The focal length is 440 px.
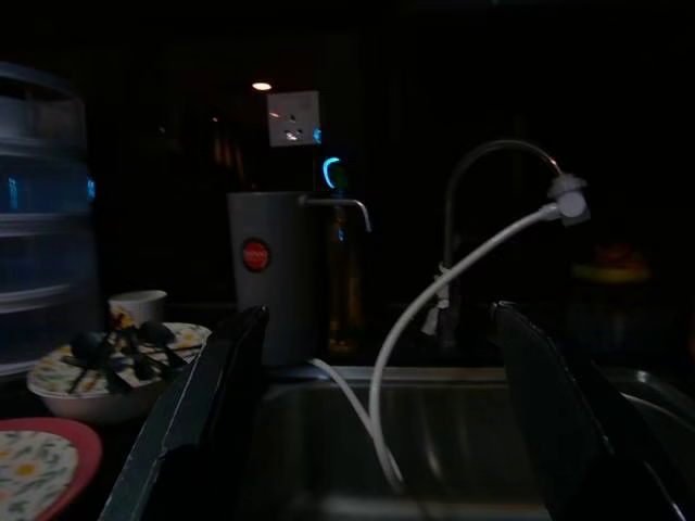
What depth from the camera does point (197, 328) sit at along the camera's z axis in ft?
1.825

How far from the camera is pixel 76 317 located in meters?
0.648

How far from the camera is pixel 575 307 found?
2.039 ft

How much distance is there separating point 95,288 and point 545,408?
2.415 ft

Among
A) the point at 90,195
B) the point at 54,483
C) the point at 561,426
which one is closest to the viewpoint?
the point at 561,426

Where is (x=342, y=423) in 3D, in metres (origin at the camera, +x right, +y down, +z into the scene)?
(-0.006, 0.223, 0.576)

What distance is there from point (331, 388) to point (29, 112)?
1.909ft

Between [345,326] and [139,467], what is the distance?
0.584 m

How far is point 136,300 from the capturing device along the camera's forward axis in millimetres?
683

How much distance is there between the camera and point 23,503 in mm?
301

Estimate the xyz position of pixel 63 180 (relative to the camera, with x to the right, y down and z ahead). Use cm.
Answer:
(-42.5, -11.0, 65.6)

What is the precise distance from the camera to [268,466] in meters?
0.530

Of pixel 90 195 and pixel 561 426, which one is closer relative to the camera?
pixel 561 426

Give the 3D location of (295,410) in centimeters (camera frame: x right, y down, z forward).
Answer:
(-6.7, 20.4, 57.1)

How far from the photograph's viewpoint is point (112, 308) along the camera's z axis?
0.660 meters

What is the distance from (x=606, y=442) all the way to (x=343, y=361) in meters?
0.572

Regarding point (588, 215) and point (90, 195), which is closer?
point (588, 215)

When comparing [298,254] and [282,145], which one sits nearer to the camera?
[298,254]

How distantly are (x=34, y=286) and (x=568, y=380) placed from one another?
69.5cm

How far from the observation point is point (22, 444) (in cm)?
37.0

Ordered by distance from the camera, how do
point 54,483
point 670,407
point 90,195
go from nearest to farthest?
point 54,483
point 670,407
point 90,195

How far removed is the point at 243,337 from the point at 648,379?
2.019ft

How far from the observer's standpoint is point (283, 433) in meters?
0.556
